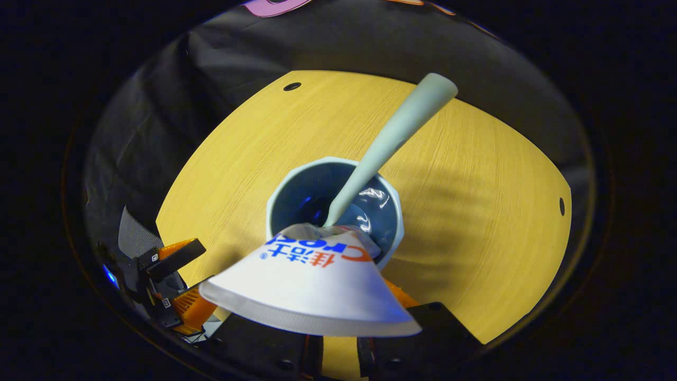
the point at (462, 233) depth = 0.183 metres
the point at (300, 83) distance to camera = 0.413 metres
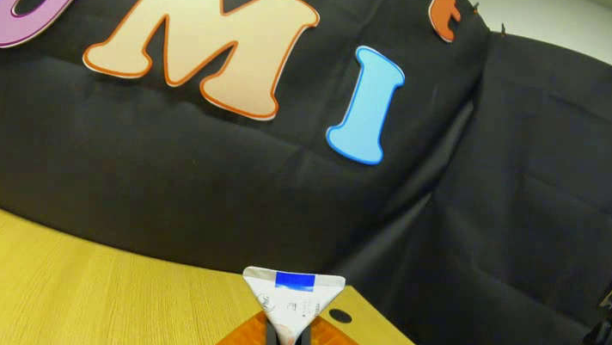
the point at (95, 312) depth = 0.227 metres
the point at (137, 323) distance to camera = 0.255 metres
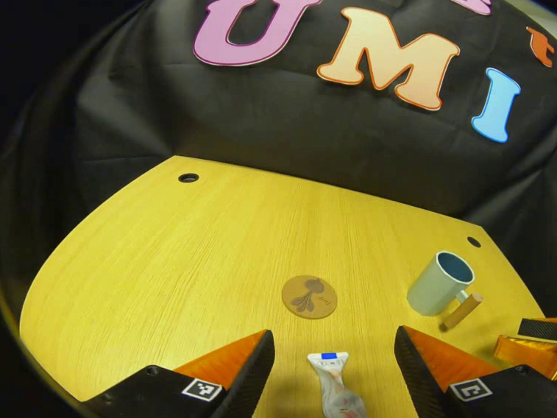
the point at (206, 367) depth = 0.086 metres
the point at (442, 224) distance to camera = 0.588 metres
